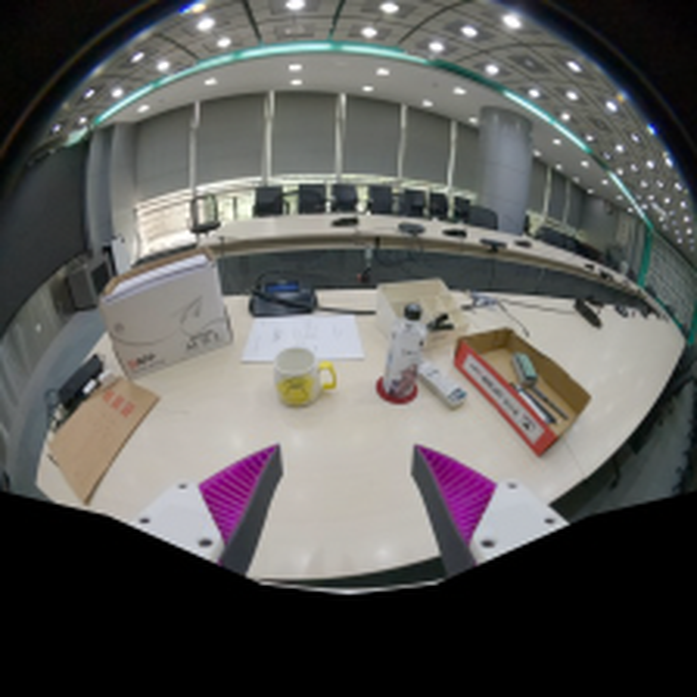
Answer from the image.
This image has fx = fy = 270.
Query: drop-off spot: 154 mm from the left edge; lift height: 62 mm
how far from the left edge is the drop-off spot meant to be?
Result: the drop-off spot is set at 154 mm from the left edge.
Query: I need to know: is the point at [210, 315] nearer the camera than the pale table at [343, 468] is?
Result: No.
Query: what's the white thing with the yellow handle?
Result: a mug
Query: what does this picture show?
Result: a two-fingered gripper faces a pale table with a mug, a bottle, some boxes and papers on it, in a big meeting room with rows of black chairs.
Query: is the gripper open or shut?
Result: open
